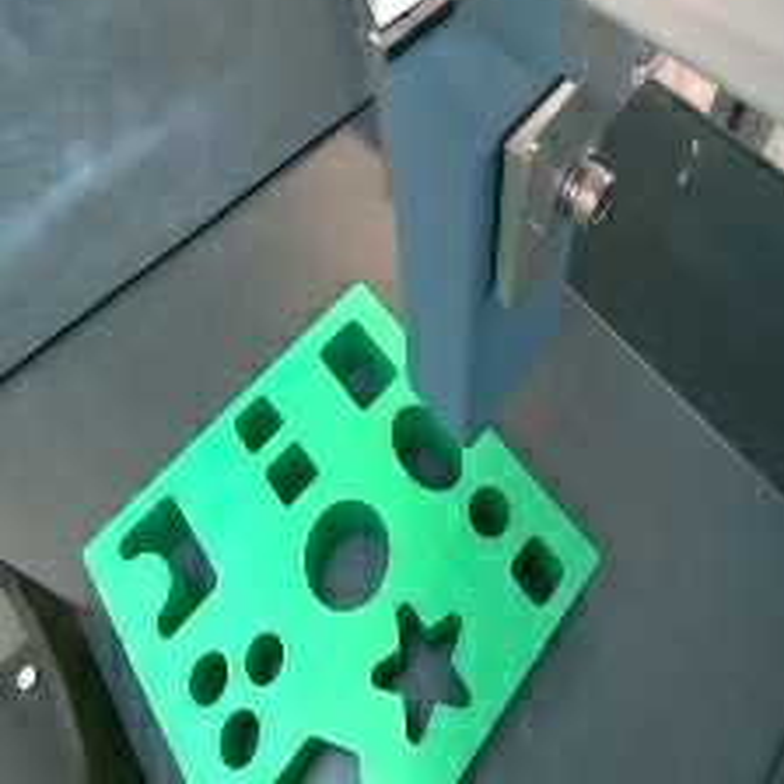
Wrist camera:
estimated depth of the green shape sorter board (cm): 38
